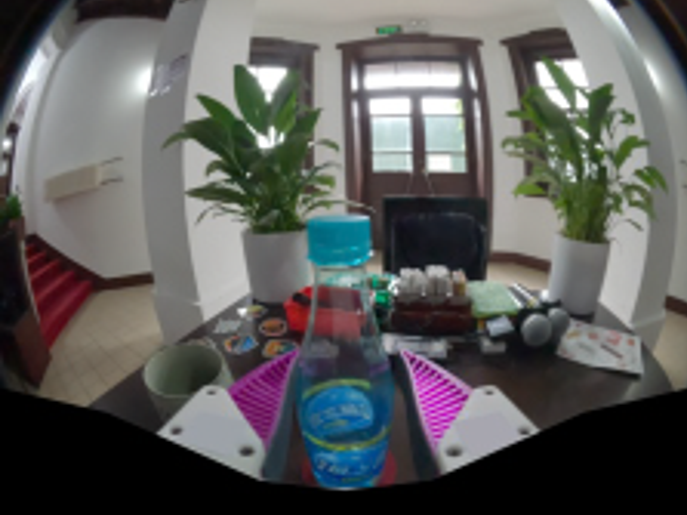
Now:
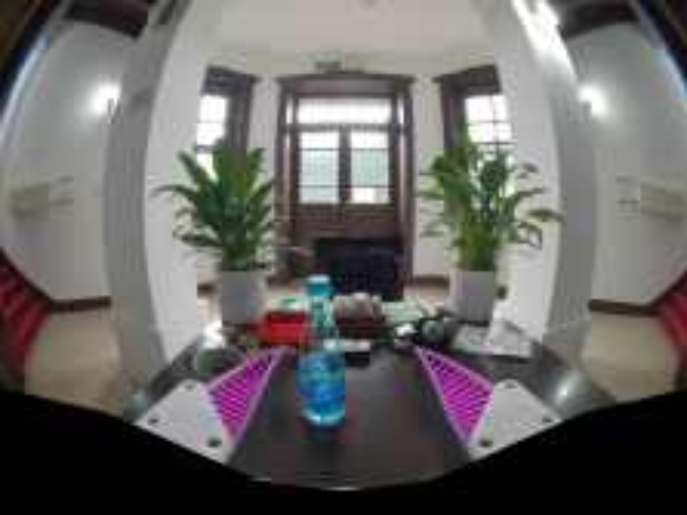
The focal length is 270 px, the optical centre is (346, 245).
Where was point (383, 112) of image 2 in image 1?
[453, 76]
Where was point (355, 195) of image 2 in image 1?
[431, 163]
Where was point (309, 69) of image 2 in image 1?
[370, 34]
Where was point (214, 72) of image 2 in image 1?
[265, 43]
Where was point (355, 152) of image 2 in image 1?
[429, 118]
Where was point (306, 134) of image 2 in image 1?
[375, 100]
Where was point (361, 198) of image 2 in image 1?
[438, 167]
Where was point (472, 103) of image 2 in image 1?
[544, 67]
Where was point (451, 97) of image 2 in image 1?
[521, 60]
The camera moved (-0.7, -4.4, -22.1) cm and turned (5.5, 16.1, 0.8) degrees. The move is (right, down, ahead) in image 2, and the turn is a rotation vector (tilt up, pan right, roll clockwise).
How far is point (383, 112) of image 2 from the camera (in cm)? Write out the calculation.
In image 1: (453, 76)
Lens distortion: too large to triangulate
Estimated depth ≈ 361.8 cm
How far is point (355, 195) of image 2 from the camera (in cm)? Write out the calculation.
In image 1: (431, 163)
Lens distortion: small
Without the rotation = (431, 163) rotated by (-5.5, -16.1, -0.8) degrees = (351, 193)
Disparity in x = 351 − 355 = -4 px, too small to triangulate
Estimated depth ≈ 381.9 cm
